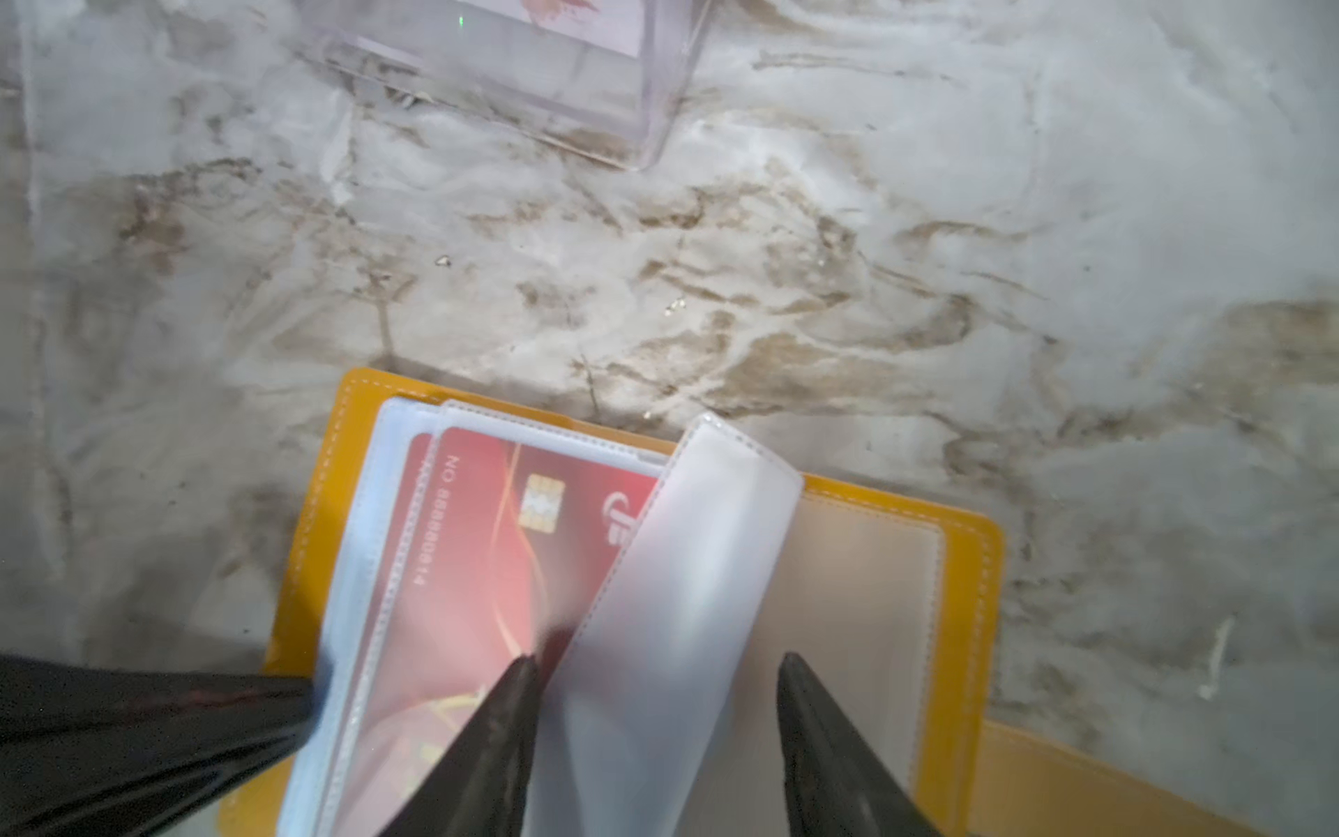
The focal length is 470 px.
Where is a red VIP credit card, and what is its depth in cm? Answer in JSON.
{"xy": [492, 552], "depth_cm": 10.1}
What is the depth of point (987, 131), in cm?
12.6
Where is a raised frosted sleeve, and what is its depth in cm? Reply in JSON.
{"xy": [681, 579], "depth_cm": 9.4}
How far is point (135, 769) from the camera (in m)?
0.078
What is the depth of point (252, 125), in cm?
13.7
